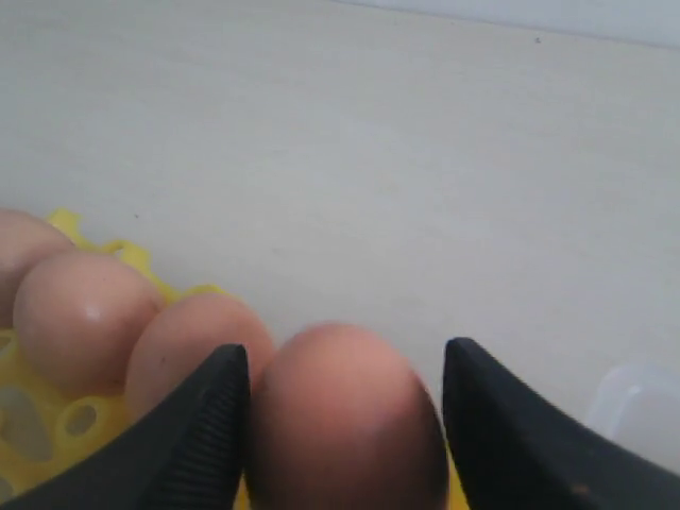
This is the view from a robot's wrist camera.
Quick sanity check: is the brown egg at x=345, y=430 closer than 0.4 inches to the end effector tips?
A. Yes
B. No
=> B.
